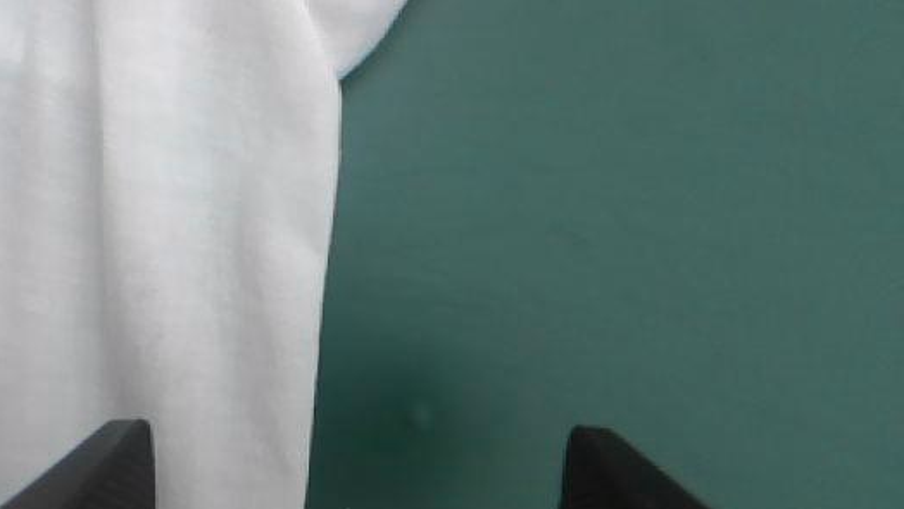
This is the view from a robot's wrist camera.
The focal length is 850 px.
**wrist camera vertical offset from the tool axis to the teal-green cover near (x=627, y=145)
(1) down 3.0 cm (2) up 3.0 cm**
(2)

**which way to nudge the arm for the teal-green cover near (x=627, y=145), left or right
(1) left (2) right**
(2)

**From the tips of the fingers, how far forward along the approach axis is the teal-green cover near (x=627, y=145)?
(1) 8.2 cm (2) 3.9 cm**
(1)

